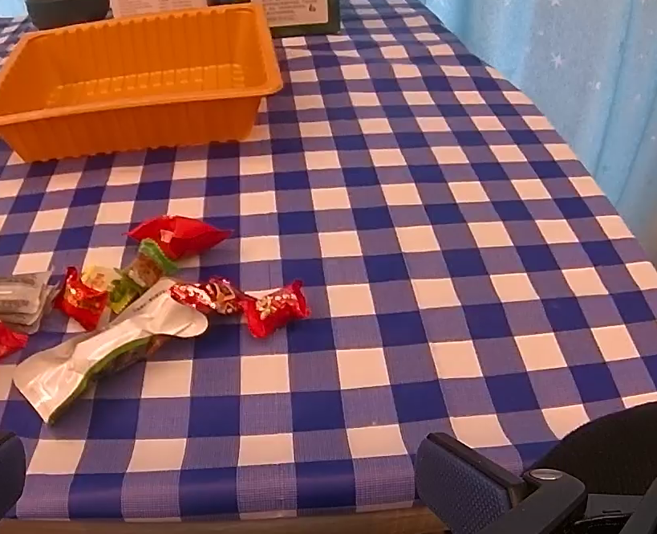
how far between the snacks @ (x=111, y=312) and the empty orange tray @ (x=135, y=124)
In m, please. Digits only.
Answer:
0.196
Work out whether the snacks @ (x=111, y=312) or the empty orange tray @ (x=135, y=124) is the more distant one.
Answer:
empty orange tray
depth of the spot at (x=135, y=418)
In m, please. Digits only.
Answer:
0.310
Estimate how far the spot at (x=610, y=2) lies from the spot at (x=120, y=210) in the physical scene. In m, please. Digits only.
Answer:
0.900
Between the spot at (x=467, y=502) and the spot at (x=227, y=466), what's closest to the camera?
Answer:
spot at (x=467, y=502)
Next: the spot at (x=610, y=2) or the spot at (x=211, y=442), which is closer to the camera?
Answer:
spot at (x=211, y=442)
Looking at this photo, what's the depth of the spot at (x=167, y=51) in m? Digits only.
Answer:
0.619
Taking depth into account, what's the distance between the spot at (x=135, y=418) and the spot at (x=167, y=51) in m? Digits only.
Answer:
0.453
